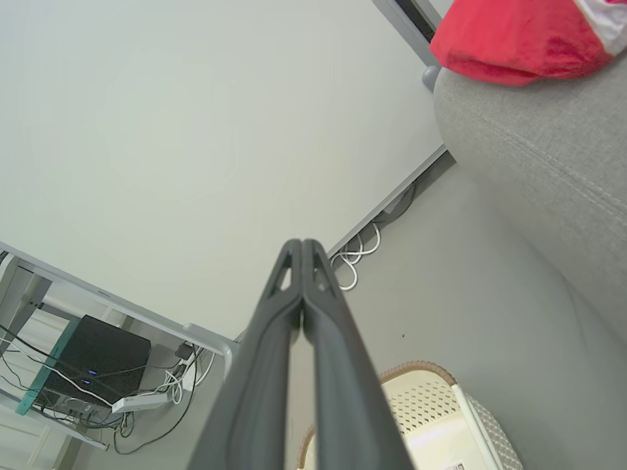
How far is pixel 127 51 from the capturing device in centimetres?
56.4

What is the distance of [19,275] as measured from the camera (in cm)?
81.6

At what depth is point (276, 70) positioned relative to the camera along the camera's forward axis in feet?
2.023

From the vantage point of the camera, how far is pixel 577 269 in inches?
9.44

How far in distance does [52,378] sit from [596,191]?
197.8cm

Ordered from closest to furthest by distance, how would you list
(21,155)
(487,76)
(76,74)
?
1. (487,76)
2. (76,74)
3. (21,155)

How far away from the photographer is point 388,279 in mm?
769

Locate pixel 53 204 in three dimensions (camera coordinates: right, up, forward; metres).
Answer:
(-0.602, 0.070, 0.709)

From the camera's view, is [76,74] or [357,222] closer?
[76,74]

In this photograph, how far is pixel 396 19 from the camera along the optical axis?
0.596 meters

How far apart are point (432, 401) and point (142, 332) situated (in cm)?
255.2

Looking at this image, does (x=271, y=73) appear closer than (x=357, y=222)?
Yes

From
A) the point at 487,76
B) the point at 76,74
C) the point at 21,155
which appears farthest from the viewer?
the point at 21,155

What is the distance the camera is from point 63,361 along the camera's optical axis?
150.2 centimetres

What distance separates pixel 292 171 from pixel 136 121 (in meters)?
0.342

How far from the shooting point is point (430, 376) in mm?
427

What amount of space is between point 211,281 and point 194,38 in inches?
23.32

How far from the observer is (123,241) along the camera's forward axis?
2.574 feet

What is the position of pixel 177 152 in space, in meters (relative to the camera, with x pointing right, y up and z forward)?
(-0.296, 0.180, 0.681)

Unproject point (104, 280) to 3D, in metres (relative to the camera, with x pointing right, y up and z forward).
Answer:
(-0.570, -0.123, 0.846)

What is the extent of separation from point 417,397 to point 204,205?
594mm

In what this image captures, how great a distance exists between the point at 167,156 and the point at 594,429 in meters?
0.831
